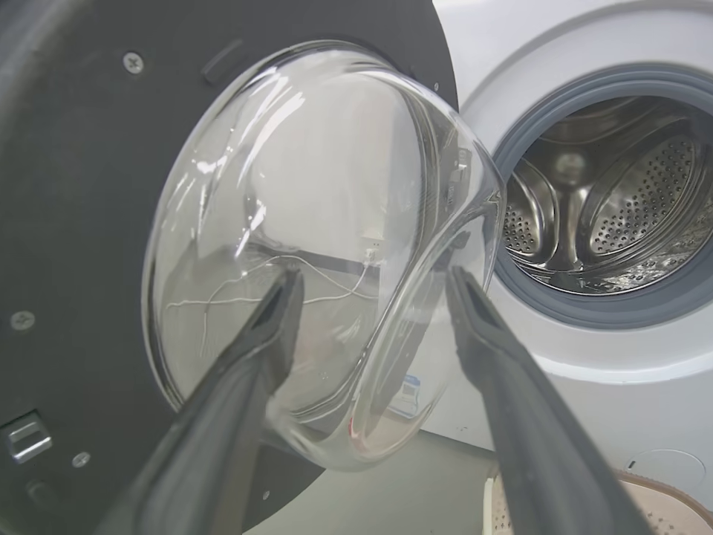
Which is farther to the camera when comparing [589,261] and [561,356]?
[589,261]

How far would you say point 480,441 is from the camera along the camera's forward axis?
0.646m

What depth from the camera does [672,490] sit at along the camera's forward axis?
0.445 m

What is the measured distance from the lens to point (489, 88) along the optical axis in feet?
1.427

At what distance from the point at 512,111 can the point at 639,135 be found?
454 millimetres

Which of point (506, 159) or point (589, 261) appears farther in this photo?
point (589, 261)

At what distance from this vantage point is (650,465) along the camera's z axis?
53.9cm

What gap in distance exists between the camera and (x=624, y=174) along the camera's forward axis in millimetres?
724

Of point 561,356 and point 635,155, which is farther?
point 635,155

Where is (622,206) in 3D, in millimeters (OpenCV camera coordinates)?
(583, -132, 750)

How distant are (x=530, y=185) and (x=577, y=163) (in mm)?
105

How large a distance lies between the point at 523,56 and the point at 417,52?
0.697 feet

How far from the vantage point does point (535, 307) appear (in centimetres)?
52.4

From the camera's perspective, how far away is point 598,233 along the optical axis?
79.0 cm

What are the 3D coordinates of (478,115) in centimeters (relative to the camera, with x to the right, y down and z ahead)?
(15.6, -19.5, 45.2)

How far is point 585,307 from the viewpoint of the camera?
50.7 centimetres

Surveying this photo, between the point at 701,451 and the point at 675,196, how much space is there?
490 millimetres

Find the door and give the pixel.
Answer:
[21,224]
